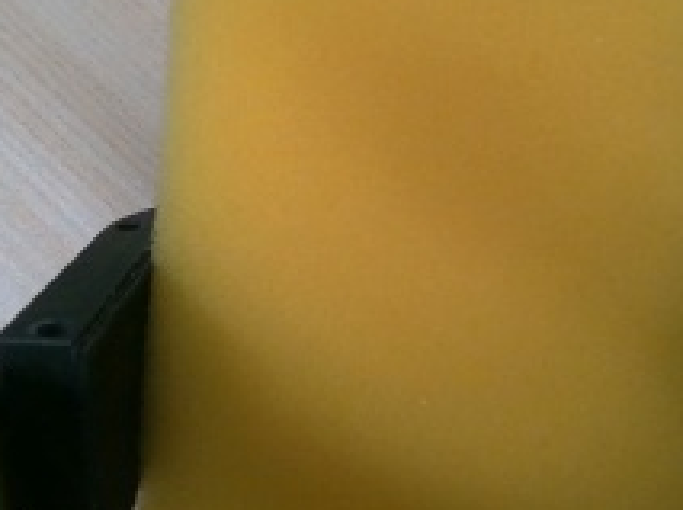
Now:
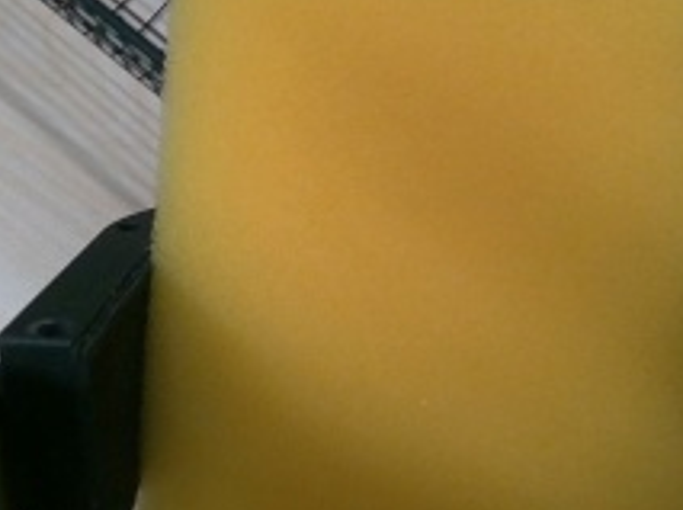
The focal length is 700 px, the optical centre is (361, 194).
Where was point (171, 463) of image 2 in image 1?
moved
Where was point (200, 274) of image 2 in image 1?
moved
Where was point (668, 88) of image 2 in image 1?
moved
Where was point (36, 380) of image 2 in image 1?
on the gripper
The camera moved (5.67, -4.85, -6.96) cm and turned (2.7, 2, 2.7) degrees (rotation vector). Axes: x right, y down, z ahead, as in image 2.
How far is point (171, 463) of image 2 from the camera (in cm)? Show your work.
Same point in image 1: it moved, so can't triangulate
Estimated depth ≈ 7.4 cm
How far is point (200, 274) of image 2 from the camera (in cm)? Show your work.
Same point in image 1: it moved, so can't triangulate
Estimated depth ≈ 7.5 cm
